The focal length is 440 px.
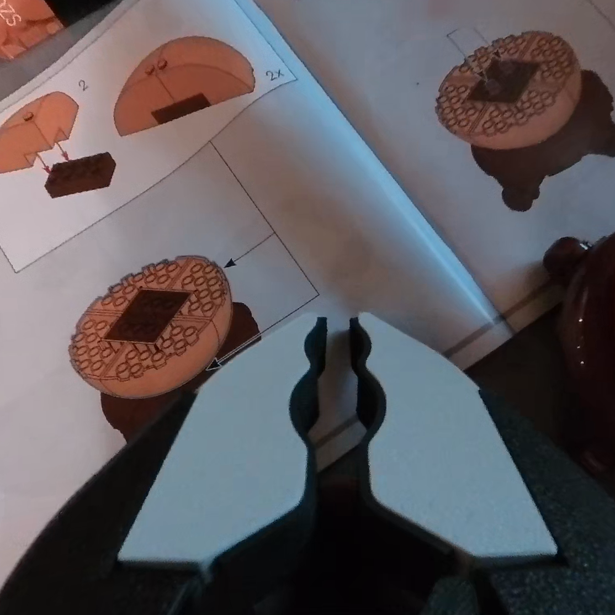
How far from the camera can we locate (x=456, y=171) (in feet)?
0.51

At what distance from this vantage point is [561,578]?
0.181ft

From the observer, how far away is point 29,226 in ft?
0.55

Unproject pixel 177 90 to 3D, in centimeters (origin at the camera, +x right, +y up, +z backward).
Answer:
(-4.4, 7.4, -16.7)

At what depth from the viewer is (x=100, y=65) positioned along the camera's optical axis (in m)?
0.17

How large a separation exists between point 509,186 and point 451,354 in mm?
63

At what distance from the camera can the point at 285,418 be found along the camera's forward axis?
8.7cm

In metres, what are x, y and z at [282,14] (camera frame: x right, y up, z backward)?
(-0.008, 0.108, -0.179)

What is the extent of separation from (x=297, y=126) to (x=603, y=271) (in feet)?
0.35

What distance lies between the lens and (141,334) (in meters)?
0.15

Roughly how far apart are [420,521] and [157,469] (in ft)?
0.15

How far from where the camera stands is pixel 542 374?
0.447 ft

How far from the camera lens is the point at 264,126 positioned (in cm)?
16.0

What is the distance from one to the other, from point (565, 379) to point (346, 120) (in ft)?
0.38

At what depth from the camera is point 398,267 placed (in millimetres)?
145

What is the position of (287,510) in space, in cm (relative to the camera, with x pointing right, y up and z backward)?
(-0.3, -3.2, -6.7)
